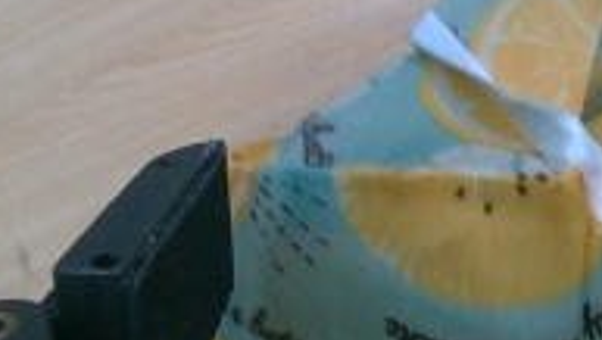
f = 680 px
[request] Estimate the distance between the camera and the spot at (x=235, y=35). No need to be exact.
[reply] It's 29 cm away.
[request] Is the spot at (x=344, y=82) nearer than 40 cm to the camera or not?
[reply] Yes
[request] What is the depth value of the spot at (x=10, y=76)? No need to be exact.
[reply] Roughly 30 cm from the viewpoint.
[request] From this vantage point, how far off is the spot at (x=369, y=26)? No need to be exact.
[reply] I'd estimate 28 cm.
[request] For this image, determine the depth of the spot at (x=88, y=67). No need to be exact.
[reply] About 29 cm.
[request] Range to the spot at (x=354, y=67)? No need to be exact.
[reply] The depth is 27 cm.
